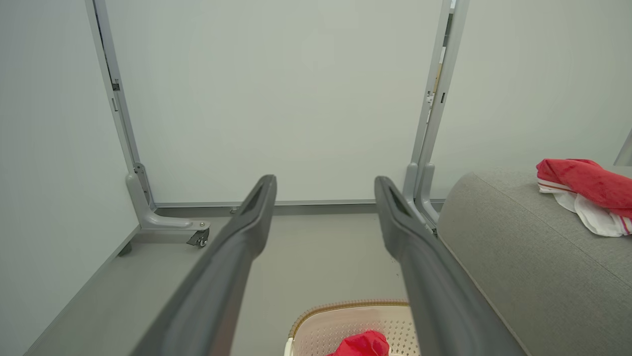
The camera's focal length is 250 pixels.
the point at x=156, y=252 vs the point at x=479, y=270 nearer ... the point at x=479, y=270
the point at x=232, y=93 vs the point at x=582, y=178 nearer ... the point at x=582, y=178
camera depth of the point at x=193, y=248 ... 80.9 centimetres
